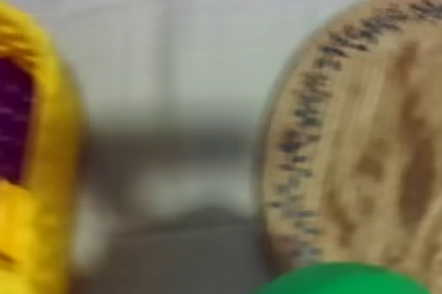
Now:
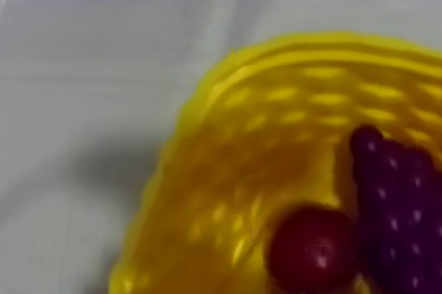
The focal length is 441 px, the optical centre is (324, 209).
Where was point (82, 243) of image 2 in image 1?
out of view
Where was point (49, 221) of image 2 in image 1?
out of view
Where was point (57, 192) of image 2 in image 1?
out of view
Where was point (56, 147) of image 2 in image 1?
out of view
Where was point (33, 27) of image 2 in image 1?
out of view
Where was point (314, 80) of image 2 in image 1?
out of view
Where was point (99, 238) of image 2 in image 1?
out of view
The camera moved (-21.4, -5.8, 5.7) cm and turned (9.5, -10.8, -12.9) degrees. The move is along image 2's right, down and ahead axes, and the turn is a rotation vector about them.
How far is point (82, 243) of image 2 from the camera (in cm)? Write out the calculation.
In image 1: out of view, so can't triangulate
Depth by eye ≈ 28.1 cm
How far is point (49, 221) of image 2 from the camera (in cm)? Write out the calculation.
In image 1: out of view, so can't triangulate
Depth by eye ≈ 28.5 cm
